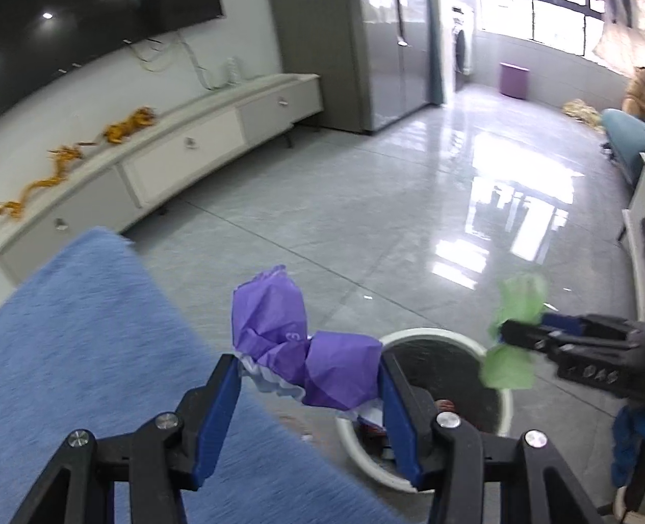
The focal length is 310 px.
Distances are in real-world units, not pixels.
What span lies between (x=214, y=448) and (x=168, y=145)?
1314 millimetres

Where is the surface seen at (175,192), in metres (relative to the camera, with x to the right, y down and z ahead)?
(-0.636, -0.310, 1.233)

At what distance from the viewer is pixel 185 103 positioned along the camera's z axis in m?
1.34

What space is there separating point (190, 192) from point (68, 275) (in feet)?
4.01

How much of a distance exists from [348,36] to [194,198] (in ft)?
3.78

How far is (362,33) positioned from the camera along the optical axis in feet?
4.18

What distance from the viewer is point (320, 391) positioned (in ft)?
0.35

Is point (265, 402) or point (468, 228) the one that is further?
point (468, 228)

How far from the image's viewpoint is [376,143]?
163.2 centimetres

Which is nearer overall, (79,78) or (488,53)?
(79,78)

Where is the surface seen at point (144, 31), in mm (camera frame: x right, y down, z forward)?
(-769, -1047, 943)

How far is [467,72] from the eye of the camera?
268.7 cm

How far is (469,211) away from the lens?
111.2 cm

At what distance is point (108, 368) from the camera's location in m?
0.22

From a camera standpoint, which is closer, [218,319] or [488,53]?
[218,319]

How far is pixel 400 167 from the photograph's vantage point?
140.5cm

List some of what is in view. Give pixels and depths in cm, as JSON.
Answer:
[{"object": "white-rimmed round trash bin", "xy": [435, 342], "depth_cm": 45.9}, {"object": "green paper", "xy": [512, 367], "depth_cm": 19.7}, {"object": "crumpled purple paper wad", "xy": [306, 342], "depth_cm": 11.6}, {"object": "blue-covered table", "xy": [72, 378], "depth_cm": 21.5}]

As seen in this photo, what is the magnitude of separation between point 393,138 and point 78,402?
1.81 meters
